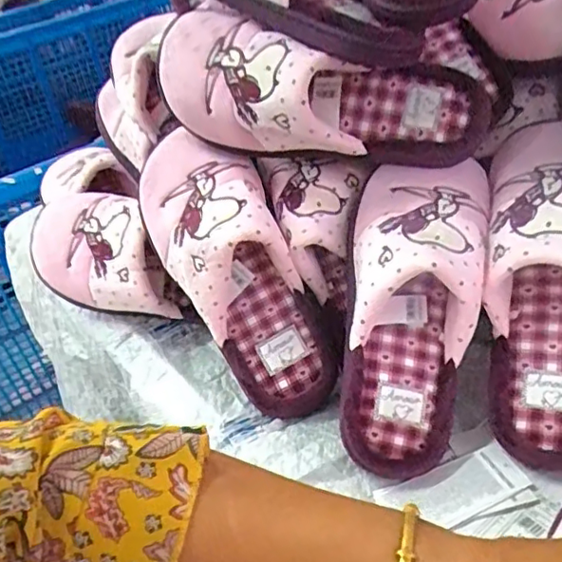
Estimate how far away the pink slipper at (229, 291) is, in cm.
44.9
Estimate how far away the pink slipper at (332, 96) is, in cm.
43.2
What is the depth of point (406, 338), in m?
0.367
